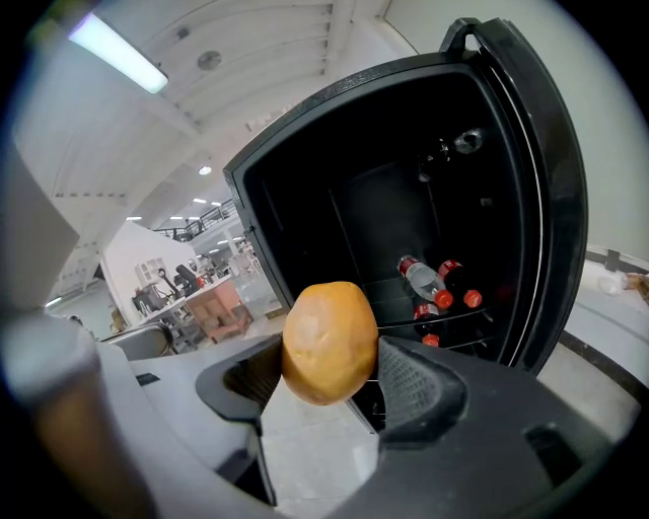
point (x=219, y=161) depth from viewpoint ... 511.3 cm.
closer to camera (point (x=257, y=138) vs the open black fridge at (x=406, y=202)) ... Point (x=257, y=138).
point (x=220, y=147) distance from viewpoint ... 462.7 cm.
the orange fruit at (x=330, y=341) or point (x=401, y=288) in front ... The orange fruit at (x=330, y=341).
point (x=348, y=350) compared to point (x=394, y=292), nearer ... Point (x=348, y=350).
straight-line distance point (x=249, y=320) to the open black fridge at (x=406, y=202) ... 257.6 cm.
